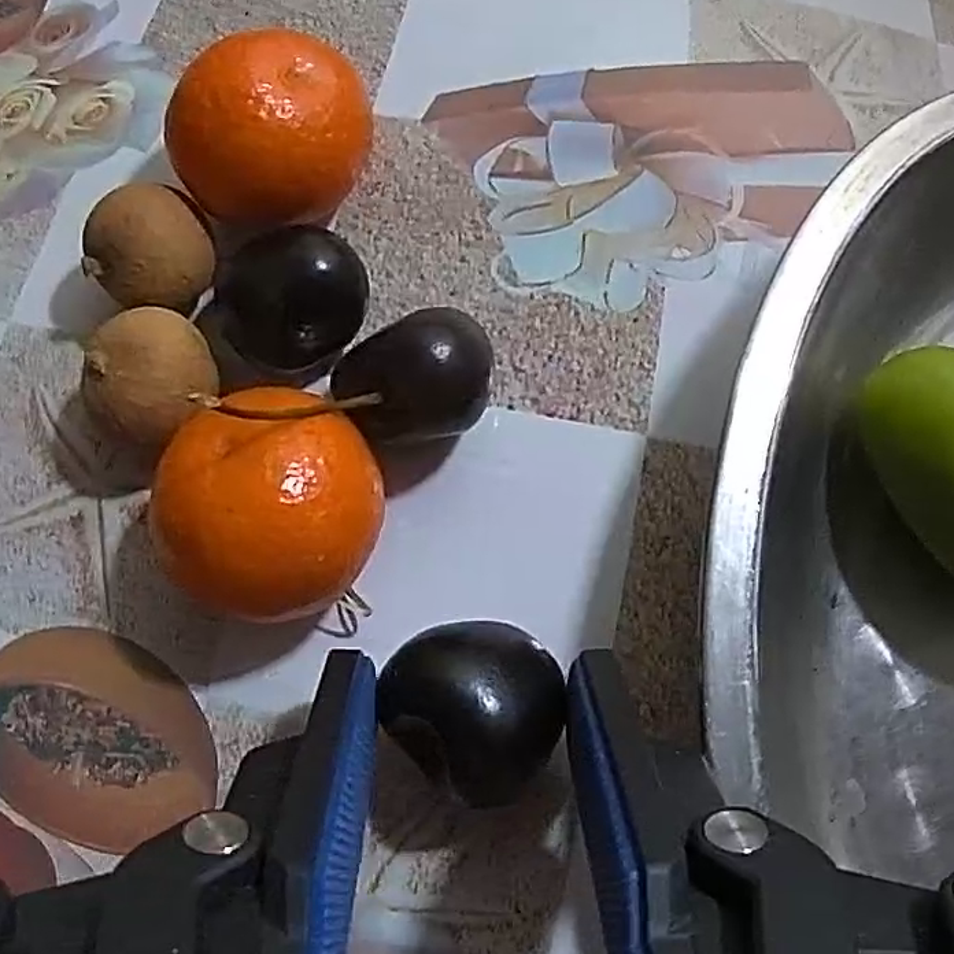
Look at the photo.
Considering only width, is the dark plum too wide to pass between fingers opened to 0.043 metres? Format: JSON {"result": false}
The steel bowl at [755, 395] stays where it is. Does the dark plum need to be moved left or right to reach it? Format: JSON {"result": "right"}
can you tell me if the dark plum is down or up from the steel bowl at [755, 395] in the picture? Format: JSON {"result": "down"}
